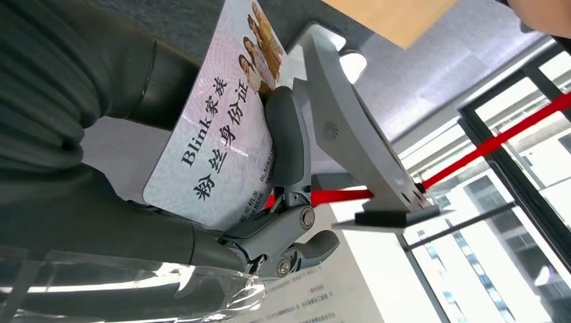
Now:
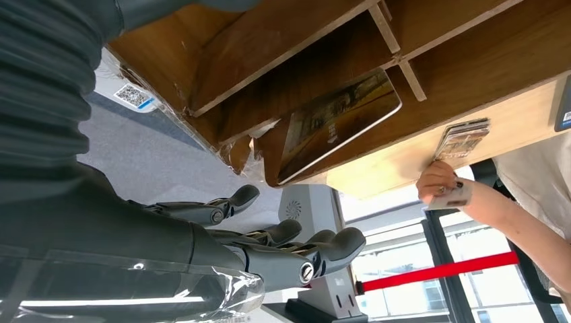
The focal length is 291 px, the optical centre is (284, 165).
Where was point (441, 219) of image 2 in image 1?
[478, 111]
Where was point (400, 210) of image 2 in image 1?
[433, 117]
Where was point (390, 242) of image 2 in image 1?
[431, 154]
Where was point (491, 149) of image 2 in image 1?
out of view
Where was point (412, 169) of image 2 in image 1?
out of view
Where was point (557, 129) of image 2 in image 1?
out of view
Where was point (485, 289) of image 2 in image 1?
[546, 163]
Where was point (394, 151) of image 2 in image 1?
out of view
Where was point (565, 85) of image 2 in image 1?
out of view
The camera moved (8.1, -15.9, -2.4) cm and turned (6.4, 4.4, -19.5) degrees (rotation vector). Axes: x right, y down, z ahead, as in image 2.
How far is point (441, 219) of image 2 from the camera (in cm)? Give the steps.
In image 1: (478, 111)
Lens distortion: small
Without the rotation = (478, 111) rotated by (-6.4, -4.4, 19.5) degrees = (448, 206)
Shift in y = 206 - 219 = -13 px
Pixels from centre = 206 - 165 = 41 px
Depth = (focal length * move down - pixels from centre * move ahead) / shift = (291 * (-15.9) - 41 * (-2.4)) / (-13) = (-4626.9 - (-98.4)) / (-13) = -4528.5 / (-13) = 348.3 cm
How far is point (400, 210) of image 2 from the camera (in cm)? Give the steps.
In image 1: (433, 117)
Lens distortion: small
Without the rotation = (433, 117) rotated by (-6.4, -4.4, 19.5) degrees = (408, 197)
Shift in y = 197 - 210 = -13 px
Pixels from centre = 197 - 165 = 32 px
Depth = (focal length * move down - pixels from centre * move ahead) / shift = (291 * (-15.9) - 32 * (-2.4)) / (-13) = (-4626.9 - (-76.8)) / (-13) = -4550.1 / (-13) = 350.0 cm
